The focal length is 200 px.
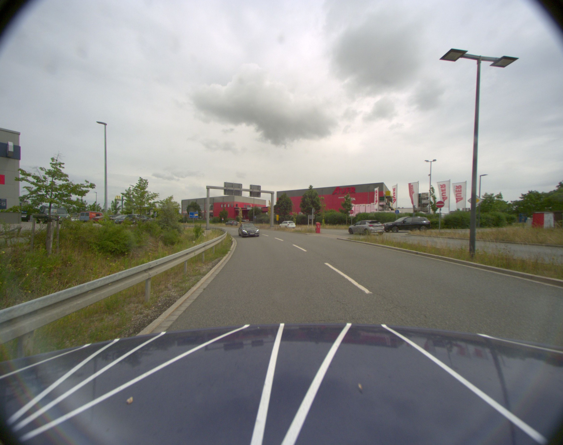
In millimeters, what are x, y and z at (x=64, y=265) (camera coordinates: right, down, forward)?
(-9934, 1852, 9003)

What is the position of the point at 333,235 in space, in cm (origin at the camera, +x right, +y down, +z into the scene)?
(551, 113, 2147)

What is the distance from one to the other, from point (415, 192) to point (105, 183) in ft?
122

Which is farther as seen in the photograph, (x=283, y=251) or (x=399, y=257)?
(x=283, y=251)

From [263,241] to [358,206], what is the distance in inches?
1794

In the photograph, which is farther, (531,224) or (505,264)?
(531,224)

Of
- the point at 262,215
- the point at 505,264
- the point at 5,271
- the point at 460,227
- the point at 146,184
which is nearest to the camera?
the point at 505,264

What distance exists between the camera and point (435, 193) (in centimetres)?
2751

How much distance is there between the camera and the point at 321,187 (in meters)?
62.9

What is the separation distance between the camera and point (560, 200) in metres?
37.7

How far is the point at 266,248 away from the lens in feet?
40.5

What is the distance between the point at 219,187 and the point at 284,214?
96.6 feet

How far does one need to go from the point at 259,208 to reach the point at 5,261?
204 ft

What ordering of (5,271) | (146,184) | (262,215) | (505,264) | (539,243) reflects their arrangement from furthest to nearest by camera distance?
(262,215), (146,184), (539,243), (5,271), (505,264)

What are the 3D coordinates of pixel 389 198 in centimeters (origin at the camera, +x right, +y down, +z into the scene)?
(3066, -763, 5652)

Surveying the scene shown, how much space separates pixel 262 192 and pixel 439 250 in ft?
92.9

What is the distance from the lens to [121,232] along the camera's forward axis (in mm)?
12589

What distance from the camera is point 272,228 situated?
34580mm

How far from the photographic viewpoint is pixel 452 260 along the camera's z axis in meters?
6.91

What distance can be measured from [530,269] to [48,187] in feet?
60.4

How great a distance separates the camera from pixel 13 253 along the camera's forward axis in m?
7.72

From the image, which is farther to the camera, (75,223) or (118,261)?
(118,261)

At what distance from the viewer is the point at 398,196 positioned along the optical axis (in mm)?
33149
